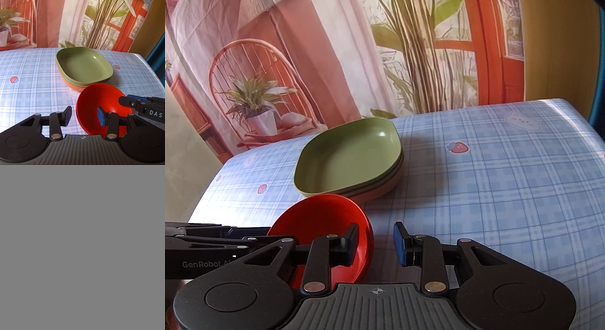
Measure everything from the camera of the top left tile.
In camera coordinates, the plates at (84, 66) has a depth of 27.5 cm.
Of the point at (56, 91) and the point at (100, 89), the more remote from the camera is the point at (56, 91).
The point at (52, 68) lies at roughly 26.6 cm from the camera.
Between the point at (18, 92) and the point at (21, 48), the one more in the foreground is the point at (18, 92).
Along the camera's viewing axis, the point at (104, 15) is 32.5 cm out.
